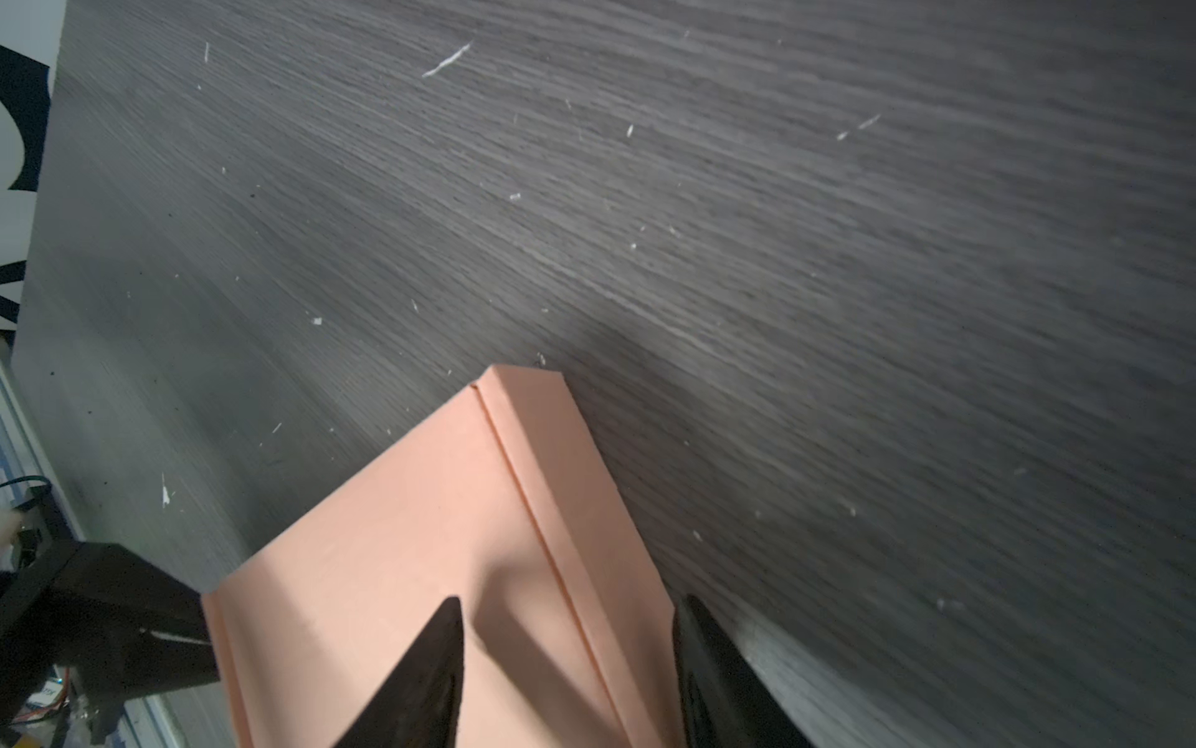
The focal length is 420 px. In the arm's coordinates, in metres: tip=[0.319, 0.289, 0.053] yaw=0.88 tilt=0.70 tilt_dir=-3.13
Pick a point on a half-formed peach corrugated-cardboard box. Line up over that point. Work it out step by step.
Half-formed peach corrugated-cardboard box: at (483, 512)
Where the gripper would land: (566, 616)
Gap right in the picture ≈ -0.016 m
Gap up in the picture ≈ 0.021 m
Picture right, in the arm's axes = (cos(yaw), sin(yaw)) = (cos(0.88), sin(0.88)) = (0.637, 0.771)
Picture up, in the arm's axes = (-sin(yaw), cos(yaw)) = (-0.771, 0.637)
Move = gap right * picture right + gap up * picture up = -0.016 * (0.637, 0.771) + 0.021 * (-0.771, 0.637) = (-0.026, 0.001) m
Goal = tip + move = (0.319, 0.289) + (-0.026, 0.001) = (0.293, 0.290) m
Length of the move = sqrt((-0.026)^2 + 0.001^2) = 0.026 m
Lined up to begin with (within 0.02 m)? 0.026 >= 0.02, so no
